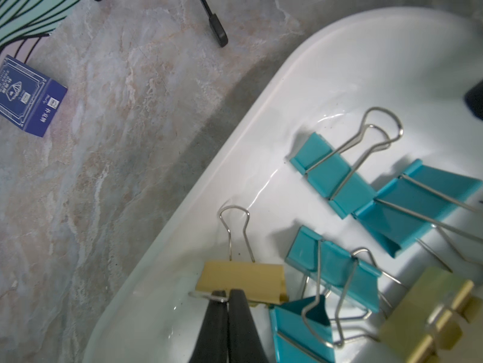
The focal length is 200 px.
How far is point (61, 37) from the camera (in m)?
0.252
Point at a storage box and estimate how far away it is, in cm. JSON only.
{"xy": [24, 95], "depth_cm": 22.1}
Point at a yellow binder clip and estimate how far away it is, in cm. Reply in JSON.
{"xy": [225, 280], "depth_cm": 12.8}
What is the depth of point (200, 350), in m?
0.063
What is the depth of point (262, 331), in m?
0.138
